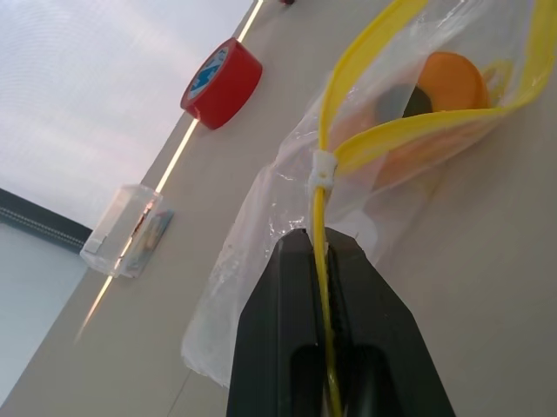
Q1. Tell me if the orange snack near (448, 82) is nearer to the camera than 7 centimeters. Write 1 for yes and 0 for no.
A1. 0

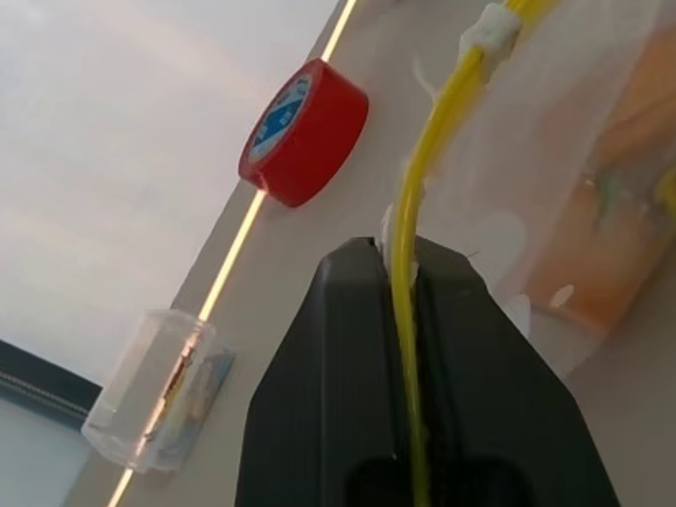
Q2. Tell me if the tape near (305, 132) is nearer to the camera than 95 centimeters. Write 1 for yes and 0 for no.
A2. 1

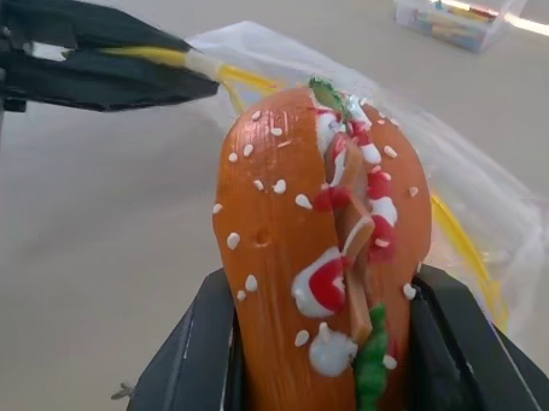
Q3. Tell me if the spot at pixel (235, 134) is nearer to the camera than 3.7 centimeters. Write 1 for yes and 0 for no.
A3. 0

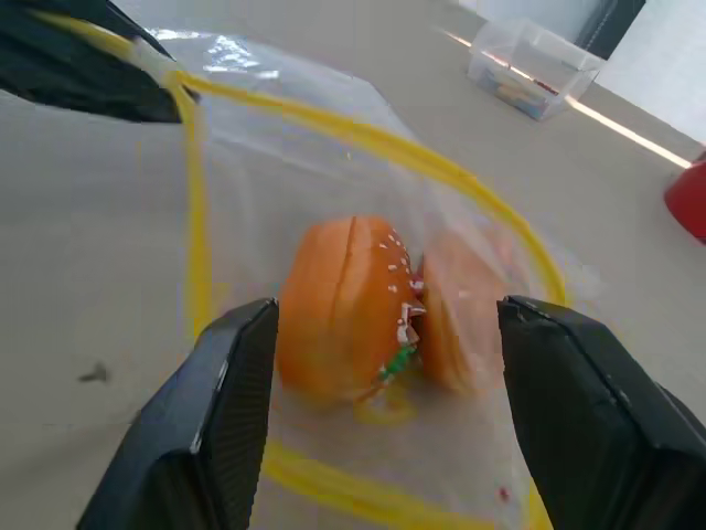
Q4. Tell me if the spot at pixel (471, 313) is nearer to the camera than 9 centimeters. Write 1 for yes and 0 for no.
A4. 0

